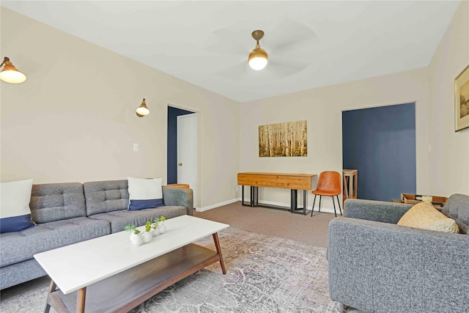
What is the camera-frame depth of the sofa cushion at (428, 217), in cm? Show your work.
Edge pixels: (398, 221), (459, 230)
True size across the line of sight ≈ 38.2 cm
Apparent size = √((459 − 398)² + (230 − 221)²) = 62 px
Focal length ≈ 210 px
Distance = focal length × true size / apparent size = 210 × 38.2 / 62 = 129.4 cm
